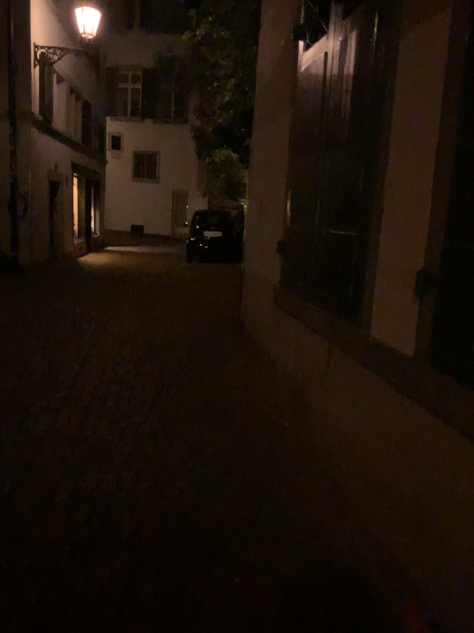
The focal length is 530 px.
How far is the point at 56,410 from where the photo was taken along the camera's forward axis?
3.78m

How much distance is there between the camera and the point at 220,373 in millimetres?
4871

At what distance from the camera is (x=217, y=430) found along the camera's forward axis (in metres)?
3.56

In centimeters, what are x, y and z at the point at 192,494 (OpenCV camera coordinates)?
(-23, 96, 273)

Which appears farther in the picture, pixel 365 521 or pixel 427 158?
pixel 365 521

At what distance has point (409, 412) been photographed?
84.2 inches

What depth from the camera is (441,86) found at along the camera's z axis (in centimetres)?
195

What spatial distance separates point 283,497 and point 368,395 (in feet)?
2.35

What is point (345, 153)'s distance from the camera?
2773 mm

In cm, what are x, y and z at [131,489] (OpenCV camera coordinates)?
(-55, 94, 276)

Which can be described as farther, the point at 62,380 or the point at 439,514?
the point at 62,380

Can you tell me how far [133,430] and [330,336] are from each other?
1.48m

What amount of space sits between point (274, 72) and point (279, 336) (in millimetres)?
2066

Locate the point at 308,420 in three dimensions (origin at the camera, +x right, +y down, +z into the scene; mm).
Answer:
(480, 732, 3473)

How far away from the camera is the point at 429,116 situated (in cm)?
208

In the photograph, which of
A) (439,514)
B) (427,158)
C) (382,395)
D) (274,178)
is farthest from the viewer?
(274,178)

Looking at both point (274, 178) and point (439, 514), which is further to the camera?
point (274, 178)

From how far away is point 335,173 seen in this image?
2.90 m

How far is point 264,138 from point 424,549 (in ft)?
10.5

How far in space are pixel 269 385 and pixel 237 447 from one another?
1186 millimetres

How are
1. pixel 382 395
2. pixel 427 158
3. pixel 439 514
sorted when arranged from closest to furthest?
pixel 439 514, pixel 427 158, pixel 382 395

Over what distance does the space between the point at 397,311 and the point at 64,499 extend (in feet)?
6.14

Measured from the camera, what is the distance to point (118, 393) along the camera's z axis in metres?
4.22
